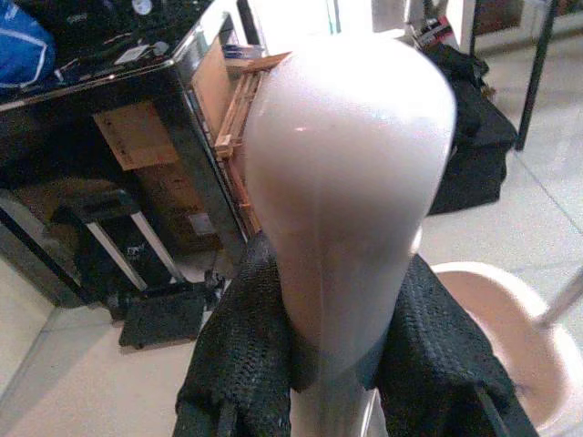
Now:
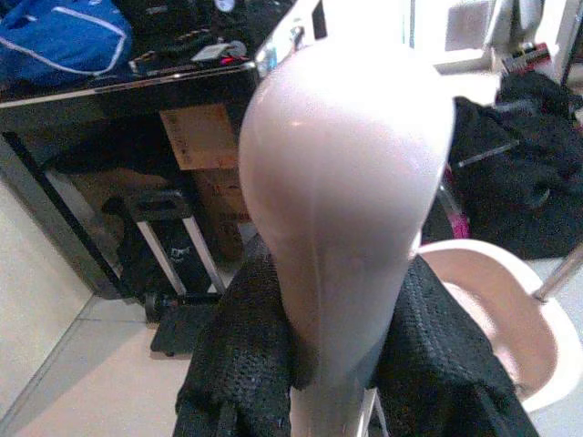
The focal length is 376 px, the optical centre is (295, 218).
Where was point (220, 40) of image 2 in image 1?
[140, 42]
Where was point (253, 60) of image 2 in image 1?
[172, 57]
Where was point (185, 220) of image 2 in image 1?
[134, 216]
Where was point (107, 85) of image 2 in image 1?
[40, 93]
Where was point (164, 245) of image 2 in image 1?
[118, 244]
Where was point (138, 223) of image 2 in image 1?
[88, 225]
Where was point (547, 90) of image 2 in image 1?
[454, 60]
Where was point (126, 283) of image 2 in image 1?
[86, 289]
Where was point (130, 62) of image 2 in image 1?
[56, 71]
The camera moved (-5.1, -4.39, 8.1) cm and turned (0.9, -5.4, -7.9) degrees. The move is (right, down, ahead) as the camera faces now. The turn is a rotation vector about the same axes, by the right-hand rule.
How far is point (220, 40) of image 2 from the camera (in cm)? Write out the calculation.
Same point in image 1: (140, 42)
Lens distortion: small
With the camera's turn undone = (140, 42) rotated by (-0.9, 5.4, 7.9) degrees = (205, 38)
Parallax in x = 205 − 220 = -15 px
Pixels from centre = 205 − 295 = -90 px
Depth = (focal length × move right − pixels from centre × move ahead) / parallax = (376 × (-5.1) − (-90) × 8.1) / (-15) = (-1917.6 − (-729)) / (-15) = -1188.6 / (-15) = 79.2 cm
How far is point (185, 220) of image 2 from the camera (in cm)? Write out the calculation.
Same point in image 1: (134, 216)
Lens distortion: small
With the camera's turn undone = (134, 216) rotated by (-0.9, 5.4, 7.9) degrees = (176, 203)
Parallax in y = 203 − 220 = -17 px
Pixels from centre = 203 − 218 = -15 px
Depth = (focal length × move down − pixels from centre × move ahead) / parallax = (376 × (-4.39) − (-15) × 8.1) / (-17) = (-1650.64 − (-121.5)) / (-17) = -1529.14 / (-17) = 89.9 cm
